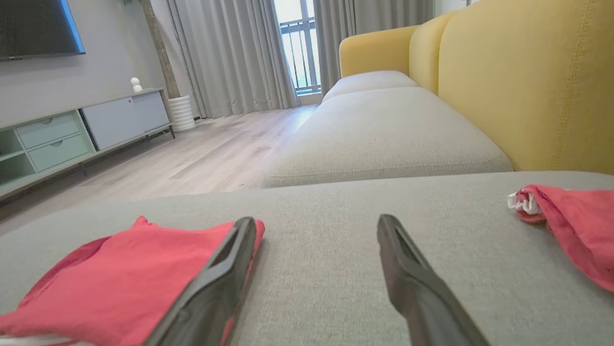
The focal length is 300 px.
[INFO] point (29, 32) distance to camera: 2133 mm
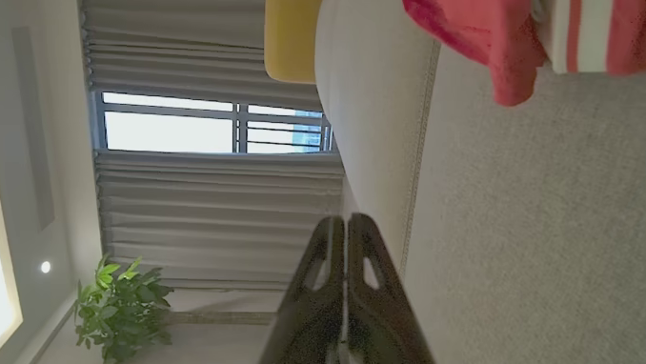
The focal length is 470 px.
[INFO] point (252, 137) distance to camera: 4046 mm
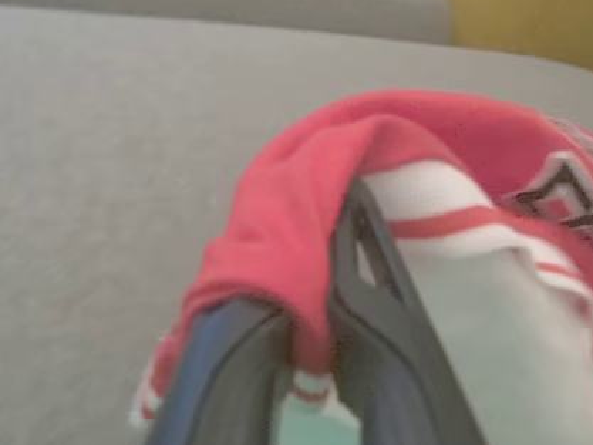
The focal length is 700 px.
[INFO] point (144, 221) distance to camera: 233 mm
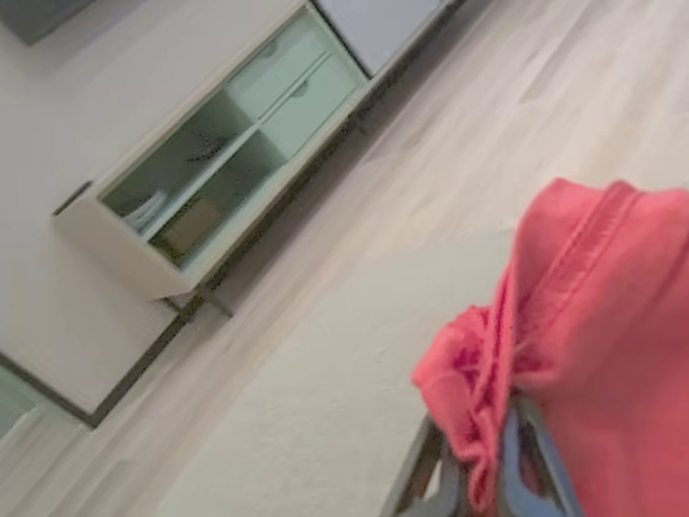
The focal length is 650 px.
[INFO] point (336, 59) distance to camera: 2386 mm
